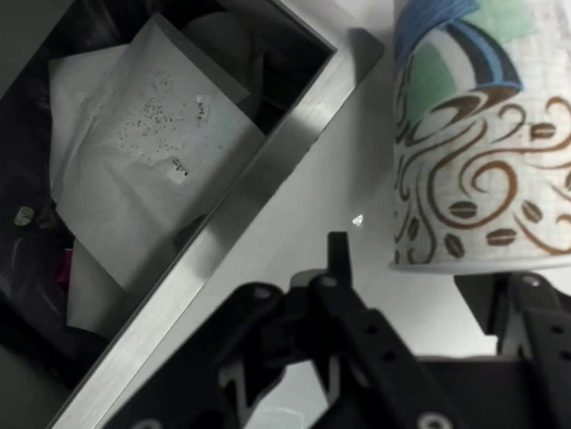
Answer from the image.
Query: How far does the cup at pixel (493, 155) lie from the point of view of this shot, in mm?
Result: approximately 121 mm
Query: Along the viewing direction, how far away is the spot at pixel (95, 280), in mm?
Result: approximately 382 mm
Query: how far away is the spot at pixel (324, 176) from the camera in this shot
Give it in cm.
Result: approximately 21.0 cm
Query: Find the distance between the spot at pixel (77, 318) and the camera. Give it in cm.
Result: approximately 37.5 cm
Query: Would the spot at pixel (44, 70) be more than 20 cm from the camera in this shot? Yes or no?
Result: yes
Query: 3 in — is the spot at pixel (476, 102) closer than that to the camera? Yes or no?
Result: no
